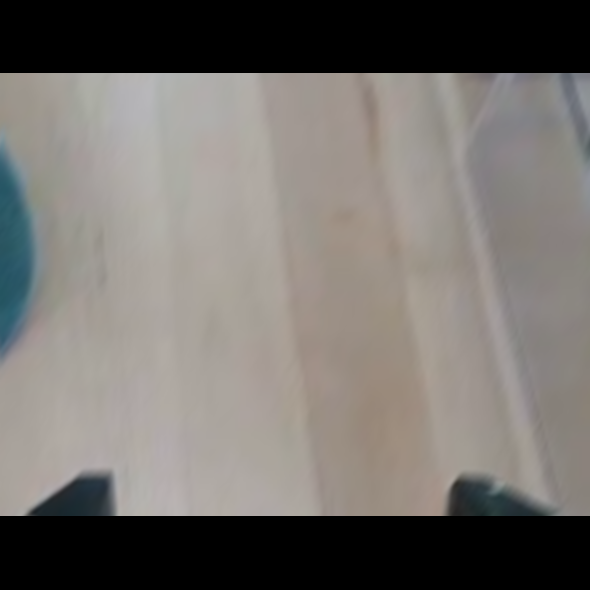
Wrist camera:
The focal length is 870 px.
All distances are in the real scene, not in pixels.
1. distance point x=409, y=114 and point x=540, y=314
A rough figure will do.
11 centimeters
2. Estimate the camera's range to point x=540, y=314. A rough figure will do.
37 centimeters
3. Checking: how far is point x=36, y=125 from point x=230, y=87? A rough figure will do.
9 centimeters
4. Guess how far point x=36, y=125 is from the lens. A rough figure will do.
37 centimeters
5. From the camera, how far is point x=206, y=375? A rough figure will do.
32 centimeters
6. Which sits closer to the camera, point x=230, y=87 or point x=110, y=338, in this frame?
point x=110, y=338
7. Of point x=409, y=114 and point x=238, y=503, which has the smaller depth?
point x=238, y=503
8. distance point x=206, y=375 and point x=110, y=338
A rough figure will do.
4 centimeters
